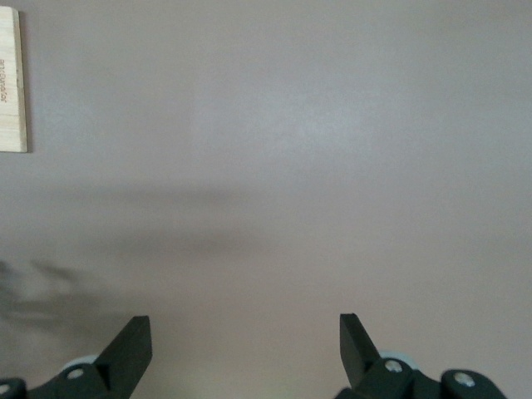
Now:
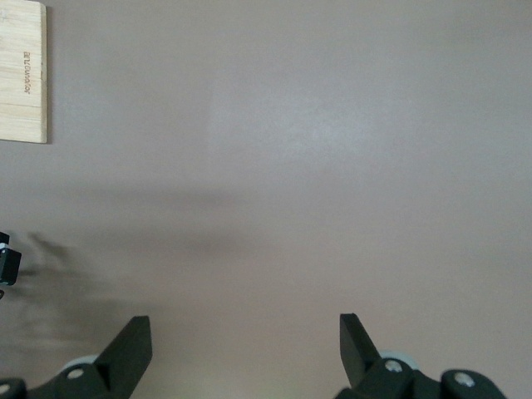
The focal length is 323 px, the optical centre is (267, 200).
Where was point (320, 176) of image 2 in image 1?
[308, 174]
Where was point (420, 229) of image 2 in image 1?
[413, 224]
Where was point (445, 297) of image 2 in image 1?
[442, 292]
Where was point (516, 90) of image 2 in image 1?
[506, 77]
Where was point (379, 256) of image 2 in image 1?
[373, 253]
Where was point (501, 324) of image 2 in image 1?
[500, 317]
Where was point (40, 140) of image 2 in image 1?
[20, 149]
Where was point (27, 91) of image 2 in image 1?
[4, 100]
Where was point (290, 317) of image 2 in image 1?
[285, 319]
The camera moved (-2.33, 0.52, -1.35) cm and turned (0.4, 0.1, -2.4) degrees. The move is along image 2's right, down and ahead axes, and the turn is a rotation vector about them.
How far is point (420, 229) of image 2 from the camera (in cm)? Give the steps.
Match in image 1: (413, 224)
Lens distortion: small
Without the rotation = (413, 224) rotated by (-0.4, -0.1, 2.4) degrees = (411, 232)
Disparity in x = 411 - 420 = -9 px, too small to triangulate
Depth by eye: about 64.2 cm
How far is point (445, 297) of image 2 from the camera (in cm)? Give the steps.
Match in image 1: (442, 292)
Lens distortion: small
Without the rotation = (442, 292) rotated by (-0.4, -0.1, 2.4) degrees = (438, 302)
Disparity in x = 438 - 445 = -7 px, too small to triangulate
Depth by eye: about 66.6 cm
